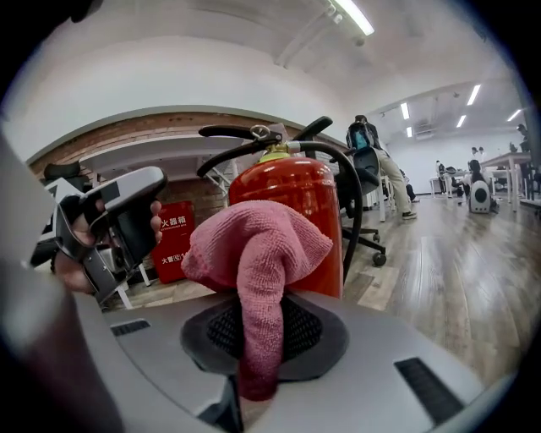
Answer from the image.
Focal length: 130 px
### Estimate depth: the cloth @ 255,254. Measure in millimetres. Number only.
73

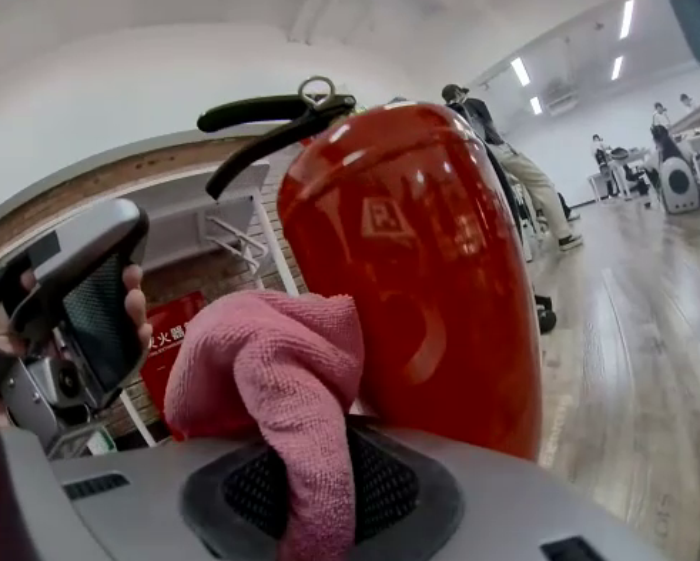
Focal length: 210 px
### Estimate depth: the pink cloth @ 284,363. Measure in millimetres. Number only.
68

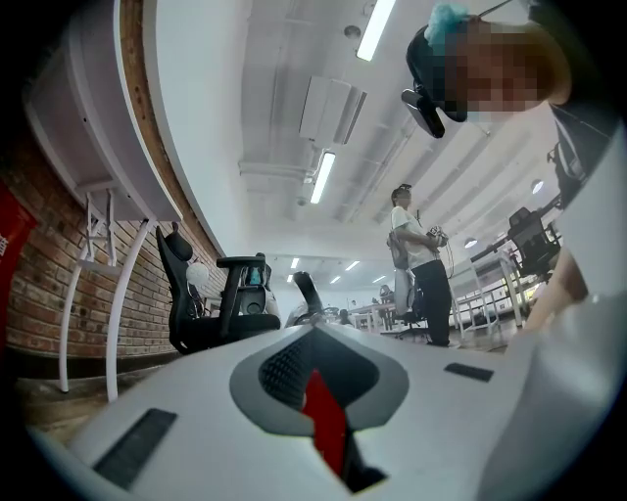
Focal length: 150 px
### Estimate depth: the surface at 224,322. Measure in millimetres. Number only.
525

